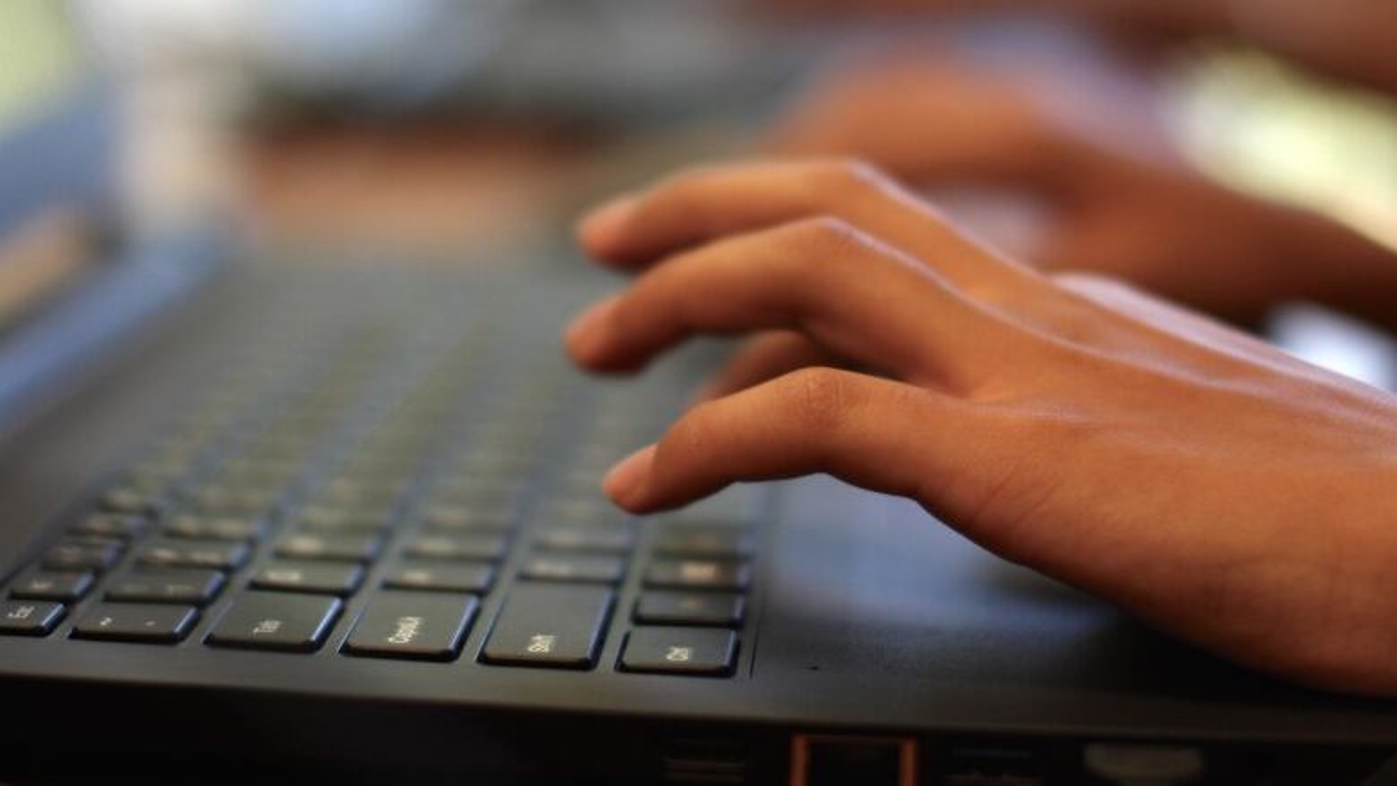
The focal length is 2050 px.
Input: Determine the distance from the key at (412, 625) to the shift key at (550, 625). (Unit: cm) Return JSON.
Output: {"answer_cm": 1.8}
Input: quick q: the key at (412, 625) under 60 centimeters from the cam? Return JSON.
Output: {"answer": true}
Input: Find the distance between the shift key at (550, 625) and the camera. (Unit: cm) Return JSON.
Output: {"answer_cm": 27.5}
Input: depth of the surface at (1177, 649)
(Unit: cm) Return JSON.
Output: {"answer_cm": 26.9}
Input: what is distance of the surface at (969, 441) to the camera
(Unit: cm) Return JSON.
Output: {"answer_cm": 26.9}
